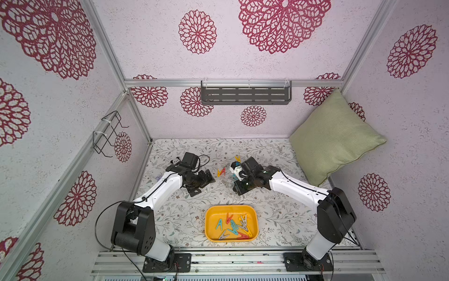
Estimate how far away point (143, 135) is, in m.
1.21
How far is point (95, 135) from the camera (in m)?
0.74
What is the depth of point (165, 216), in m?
0.89
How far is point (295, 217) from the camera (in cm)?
88.7
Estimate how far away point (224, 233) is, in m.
0.83
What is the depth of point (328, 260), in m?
0.76
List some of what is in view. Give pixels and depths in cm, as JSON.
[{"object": "red clothespin back", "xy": [229, 218], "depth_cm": 87.3}, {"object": "teal clothespin", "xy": [220, 223], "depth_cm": 85.4}, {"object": "grey clothespin in tray", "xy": [222, 237], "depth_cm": 81.6}, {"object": "red clothespin near tray", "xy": [243, 236], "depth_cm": 81.8}, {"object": "aluminium base rail", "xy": [367, 262], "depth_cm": 77.5}, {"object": "yellow plastic storage tray", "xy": [223, 223], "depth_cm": 86.1}]
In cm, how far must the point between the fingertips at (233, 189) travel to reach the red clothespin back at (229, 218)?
15.0
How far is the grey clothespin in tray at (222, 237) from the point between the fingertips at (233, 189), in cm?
22.7
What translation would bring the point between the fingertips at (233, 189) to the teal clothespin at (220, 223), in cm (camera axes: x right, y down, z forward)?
-6.7, 16.4, -0.9
